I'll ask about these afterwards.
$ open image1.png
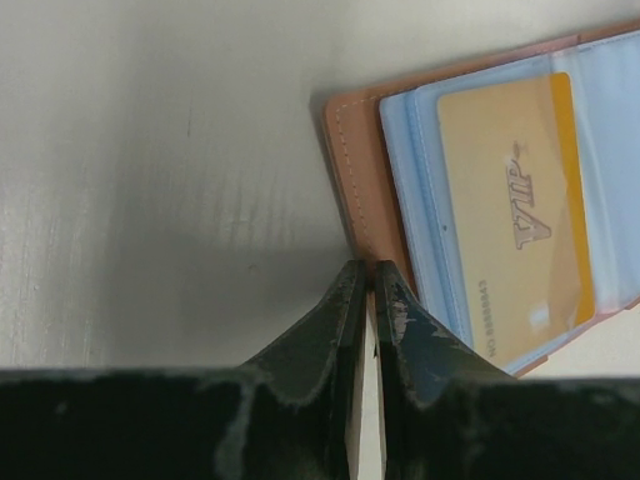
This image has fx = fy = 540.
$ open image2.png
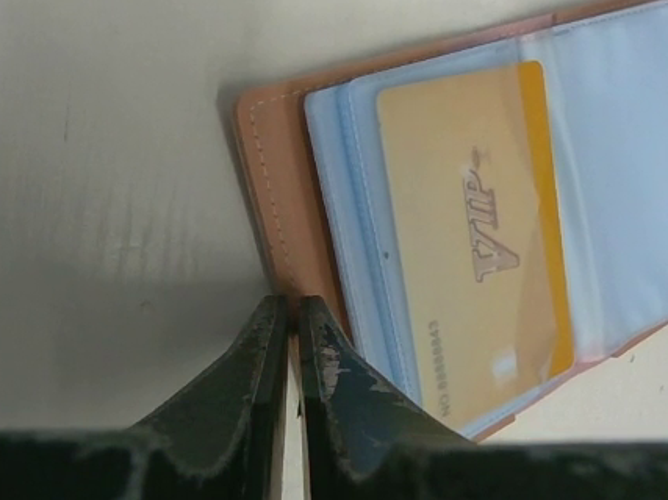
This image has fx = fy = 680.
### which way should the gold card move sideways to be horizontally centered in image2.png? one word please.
Left

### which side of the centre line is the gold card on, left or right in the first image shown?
Right

